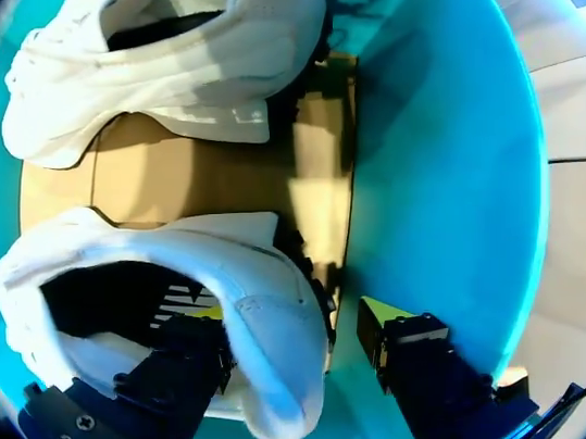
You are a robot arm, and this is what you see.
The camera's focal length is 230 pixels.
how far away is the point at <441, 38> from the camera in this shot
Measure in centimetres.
I'd say 6.2 centimeters.

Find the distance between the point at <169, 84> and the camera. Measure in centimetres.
Roughly 7.5 centimeters from the viewpoint.

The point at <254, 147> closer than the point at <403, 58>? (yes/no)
No

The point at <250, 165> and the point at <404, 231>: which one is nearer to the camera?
The point at <404, 231> is the nearer one.

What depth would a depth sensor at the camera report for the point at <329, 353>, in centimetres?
Approximately 17.1 centimeters.

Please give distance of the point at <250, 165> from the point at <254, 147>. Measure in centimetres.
Looks like 1.3 centimeters.

